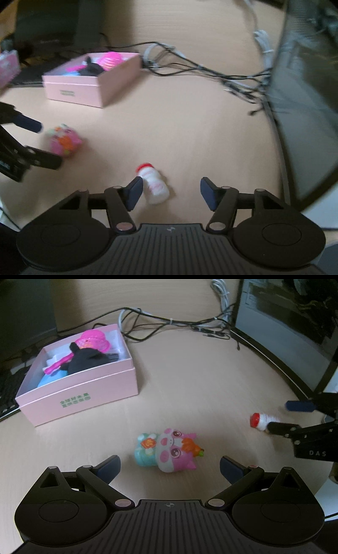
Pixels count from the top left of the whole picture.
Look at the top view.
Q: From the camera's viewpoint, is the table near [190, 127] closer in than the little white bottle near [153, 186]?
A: No
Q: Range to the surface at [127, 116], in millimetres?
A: Approx. 276 millimetres
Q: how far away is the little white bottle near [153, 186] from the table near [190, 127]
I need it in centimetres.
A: Approx. 15.7 centimetres
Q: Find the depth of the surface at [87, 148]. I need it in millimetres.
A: Approx. 213 millimetres
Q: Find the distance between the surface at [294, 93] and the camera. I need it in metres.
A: Approx. 0.206 metres
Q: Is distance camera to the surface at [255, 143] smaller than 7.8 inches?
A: No
